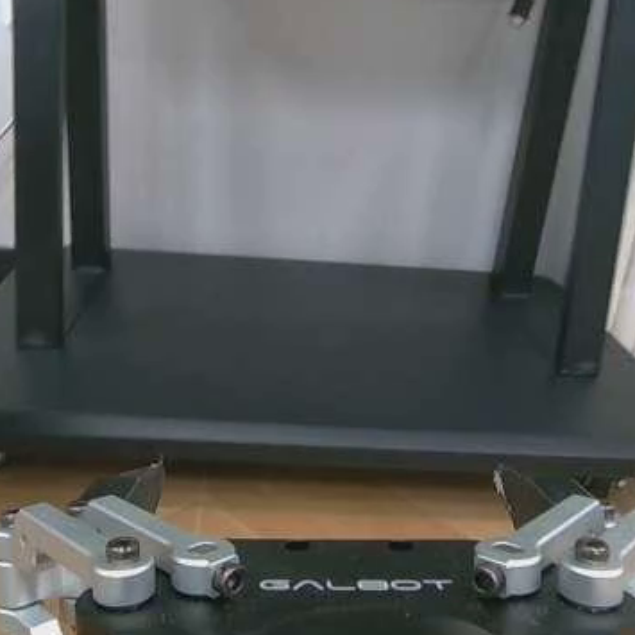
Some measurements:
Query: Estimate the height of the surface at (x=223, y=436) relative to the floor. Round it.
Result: 8 cm
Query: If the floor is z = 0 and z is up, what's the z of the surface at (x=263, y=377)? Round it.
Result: 8 cm
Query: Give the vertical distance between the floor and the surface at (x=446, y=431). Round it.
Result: 9 cm
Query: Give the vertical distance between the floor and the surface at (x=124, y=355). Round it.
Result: 9 cm
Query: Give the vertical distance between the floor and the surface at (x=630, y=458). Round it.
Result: 8 cm
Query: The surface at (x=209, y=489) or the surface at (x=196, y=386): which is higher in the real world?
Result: the surface at (x=196, y=386)
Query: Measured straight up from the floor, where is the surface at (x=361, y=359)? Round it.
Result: 9 cm
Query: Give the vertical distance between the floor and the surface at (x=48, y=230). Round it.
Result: 20 cm
